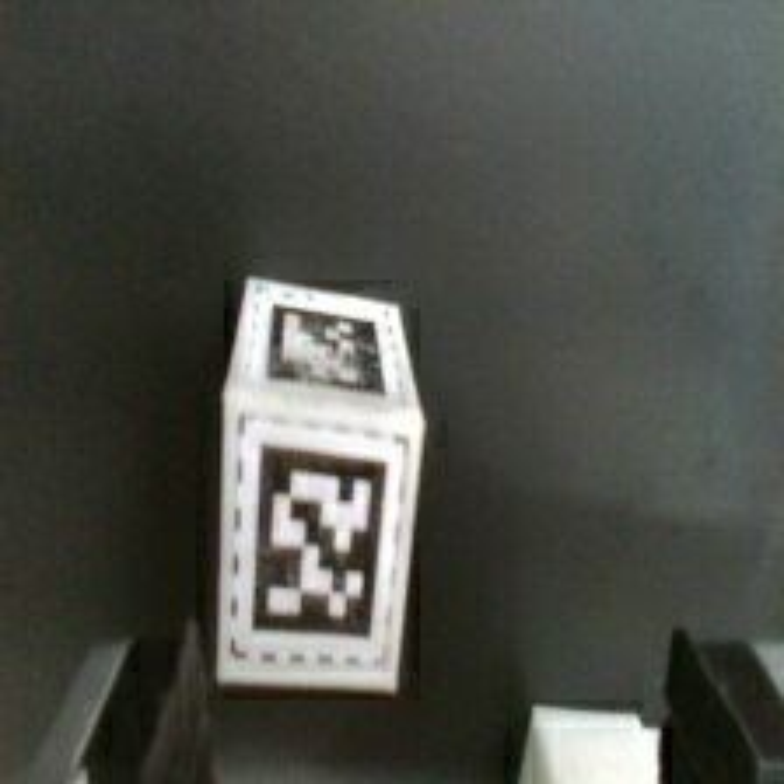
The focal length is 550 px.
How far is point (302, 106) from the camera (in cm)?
10.3
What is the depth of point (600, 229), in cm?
11.7
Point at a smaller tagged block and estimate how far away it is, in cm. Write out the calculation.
Location: (323, 421)
Edges: (221, 481), (413, 490)
Apparent size = √((413 - 221)² + (490 - 481)²) = 192 px
True size ≈ 3.0 cm
Distance = focal length × true size / apparent size = 550 × 3.0 / 192 = 8.6 cm
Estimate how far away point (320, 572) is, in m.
0.092
